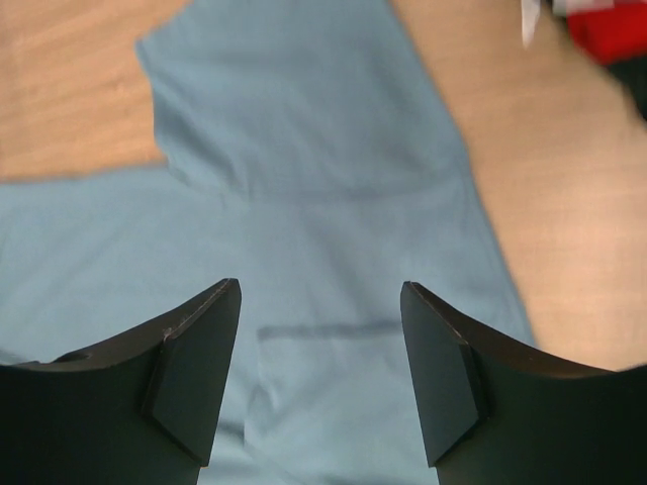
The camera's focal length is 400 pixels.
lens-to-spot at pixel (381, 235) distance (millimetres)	286
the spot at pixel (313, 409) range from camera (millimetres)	343
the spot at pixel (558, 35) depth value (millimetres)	222
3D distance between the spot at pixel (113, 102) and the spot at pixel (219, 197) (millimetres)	129
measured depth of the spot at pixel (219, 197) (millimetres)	325
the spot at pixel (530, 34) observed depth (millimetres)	226
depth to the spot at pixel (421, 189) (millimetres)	269
